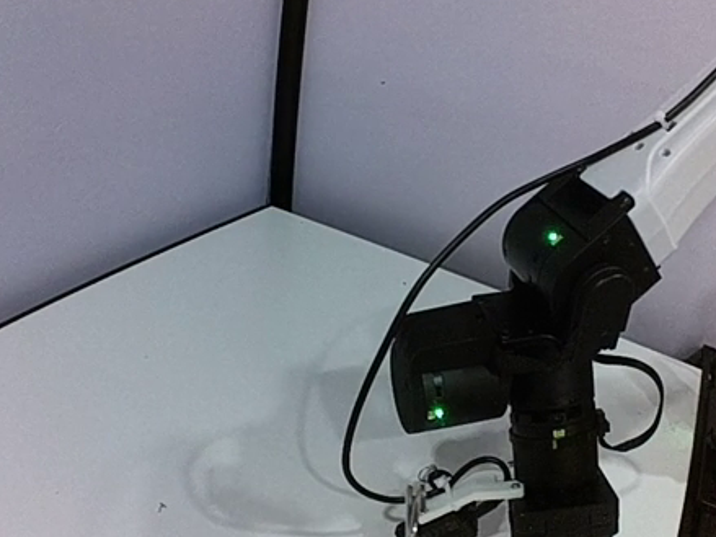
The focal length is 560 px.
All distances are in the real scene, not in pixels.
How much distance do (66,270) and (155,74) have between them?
0.28m

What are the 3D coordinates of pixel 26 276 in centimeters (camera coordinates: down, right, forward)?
(0.8, -40.7, 60.6)

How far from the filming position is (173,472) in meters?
0.42

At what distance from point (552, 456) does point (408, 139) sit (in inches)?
22.76

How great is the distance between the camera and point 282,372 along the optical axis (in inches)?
21.73

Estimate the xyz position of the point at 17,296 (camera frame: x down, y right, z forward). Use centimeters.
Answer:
(3.2, -42.0, 60.2)

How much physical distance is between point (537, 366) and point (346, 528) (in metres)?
0.20

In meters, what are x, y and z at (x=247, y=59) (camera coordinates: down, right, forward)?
(-0.313, -0.169, 0.793)

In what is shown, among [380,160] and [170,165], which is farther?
[380,160]

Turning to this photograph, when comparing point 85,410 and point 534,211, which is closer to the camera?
point 534,211

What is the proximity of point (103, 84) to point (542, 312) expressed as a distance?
1.871 feet

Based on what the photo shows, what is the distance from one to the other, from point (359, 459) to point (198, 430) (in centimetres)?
14.5

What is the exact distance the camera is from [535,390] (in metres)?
0.32

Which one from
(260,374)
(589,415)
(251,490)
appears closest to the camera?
(589,415)

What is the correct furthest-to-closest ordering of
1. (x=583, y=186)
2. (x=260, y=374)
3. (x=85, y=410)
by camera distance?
(x=260, y=374), (x=85, y=410), (x=583, y=186)

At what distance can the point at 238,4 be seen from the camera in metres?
0.73

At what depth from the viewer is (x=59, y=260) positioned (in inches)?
25.33

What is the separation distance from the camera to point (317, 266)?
755 millimetres

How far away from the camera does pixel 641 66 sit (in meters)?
0.59

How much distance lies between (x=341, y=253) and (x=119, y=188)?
1.059 feet

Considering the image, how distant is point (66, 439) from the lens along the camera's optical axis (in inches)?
17.07

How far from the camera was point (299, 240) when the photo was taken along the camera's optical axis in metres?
0.82
